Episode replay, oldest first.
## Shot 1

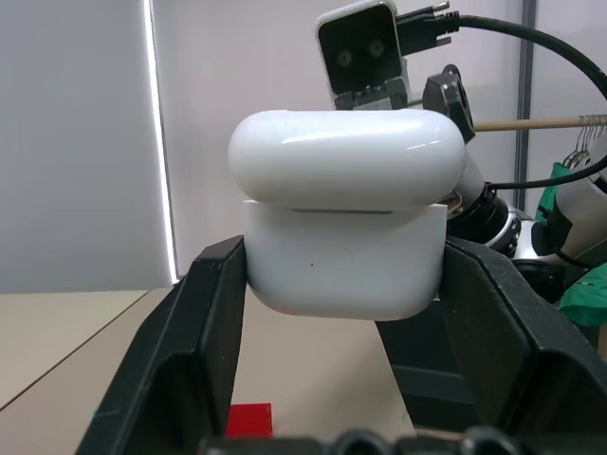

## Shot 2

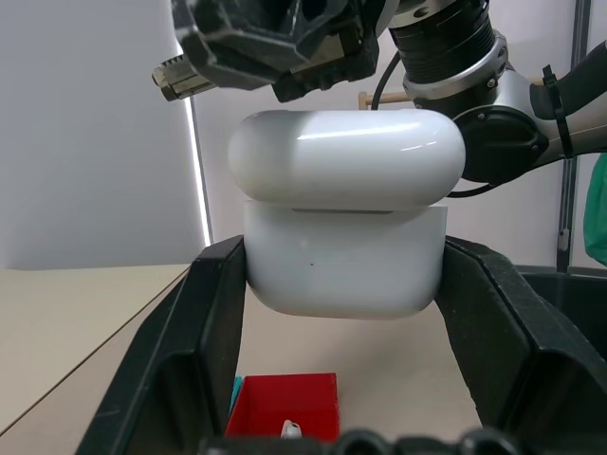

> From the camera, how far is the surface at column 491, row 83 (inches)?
From the viewpoint of this photo, the surface at column 491, row 83 is 9.3 inches away.
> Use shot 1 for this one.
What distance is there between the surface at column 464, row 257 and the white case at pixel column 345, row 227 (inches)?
The estimated distance from the white case at pixel column 345, row 227 to the surface at column 464, row 257 is 1.1 inches.
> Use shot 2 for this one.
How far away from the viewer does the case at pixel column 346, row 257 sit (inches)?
The depth of the case at pixel column 346, row 257 is 3.5 inches.
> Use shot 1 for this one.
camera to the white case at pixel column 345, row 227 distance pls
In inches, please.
The white case at pixel column 345, row 227 appears at a camera distance of 3.6 inches.
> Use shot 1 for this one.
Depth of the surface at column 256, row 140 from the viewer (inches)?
Relative to the camera, the surface at column 256, row 140 sits at a depth of 3.1 inches.
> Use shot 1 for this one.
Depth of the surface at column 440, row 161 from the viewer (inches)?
From the lens, the surface at column 440, row 161 is about 3.0 inches away.
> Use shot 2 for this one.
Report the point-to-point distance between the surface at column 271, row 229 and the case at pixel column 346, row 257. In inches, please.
The estimated distance from the case at pixel column 346, row 257 to the surface at column 271, row 229 is 0.7 inches.
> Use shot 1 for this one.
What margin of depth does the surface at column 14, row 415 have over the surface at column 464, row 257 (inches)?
The surface at column 14, row 415 is more remote from the camera than the surface at column 464, row 257 by 10.3 inches.
